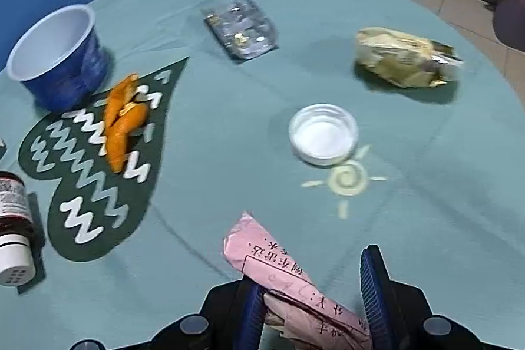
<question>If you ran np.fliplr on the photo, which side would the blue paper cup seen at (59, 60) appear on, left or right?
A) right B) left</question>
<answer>A) right</answer>
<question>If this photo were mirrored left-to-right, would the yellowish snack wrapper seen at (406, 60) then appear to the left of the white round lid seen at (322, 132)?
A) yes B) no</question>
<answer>A) yes</answer>
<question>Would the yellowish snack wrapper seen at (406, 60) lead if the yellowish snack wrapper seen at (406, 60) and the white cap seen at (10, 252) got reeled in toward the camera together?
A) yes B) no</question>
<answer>B) no</answer>
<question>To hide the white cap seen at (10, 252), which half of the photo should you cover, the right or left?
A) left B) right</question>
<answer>A) left</answer>
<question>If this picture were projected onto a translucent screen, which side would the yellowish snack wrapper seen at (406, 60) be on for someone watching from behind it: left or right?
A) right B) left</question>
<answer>B) left</answer>
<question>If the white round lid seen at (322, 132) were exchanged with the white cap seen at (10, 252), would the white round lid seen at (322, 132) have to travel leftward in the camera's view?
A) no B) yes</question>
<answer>B) yes</answer>
